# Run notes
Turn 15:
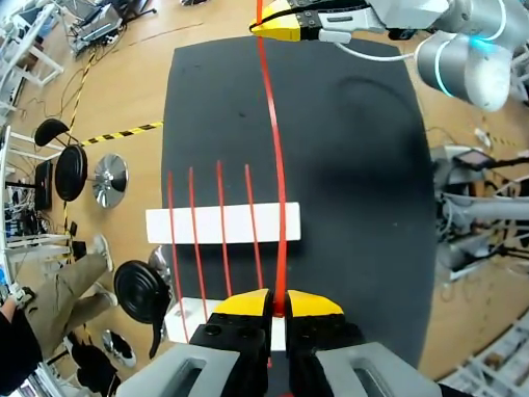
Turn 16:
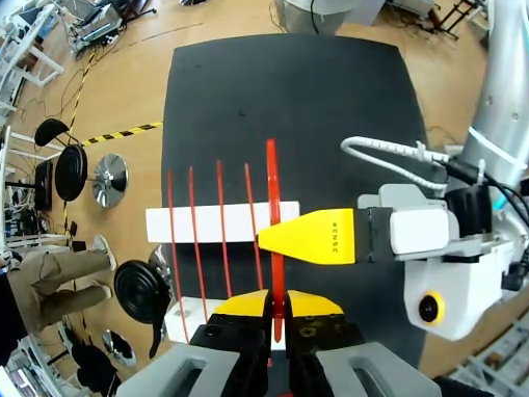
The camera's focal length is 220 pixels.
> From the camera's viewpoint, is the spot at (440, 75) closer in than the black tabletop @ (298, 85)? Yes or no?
no
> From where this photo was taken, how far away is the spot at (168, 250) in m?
Roughly 0.48m from the viewpoint.
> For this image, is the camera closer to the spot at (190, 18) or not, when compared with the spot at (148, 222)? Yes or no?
no
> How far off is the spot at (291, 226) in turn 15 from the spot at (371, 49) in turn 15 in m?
I'd say 0.56m.
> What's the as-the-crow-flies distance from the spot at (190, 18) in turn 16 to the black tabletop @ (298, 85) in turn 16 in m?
Straight line: 1.69m.
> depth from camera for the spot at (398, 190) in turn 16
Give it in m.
The camera is 0.11m from the spot at (398, 190) in turn 16.
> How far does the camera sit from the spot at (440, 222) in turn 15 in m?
It's about 1.02m away.
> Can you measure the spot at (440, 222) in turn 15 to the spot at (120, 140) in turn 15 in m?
Looks like 2.20m.
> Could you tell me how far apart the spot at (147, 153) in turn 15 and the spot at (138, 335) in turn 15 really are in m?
Just about 1.36m.
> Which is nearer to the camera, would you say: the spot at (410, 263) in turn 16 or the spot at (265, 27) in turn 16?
The spot at (410, 263) in turn 16, by the look of it.
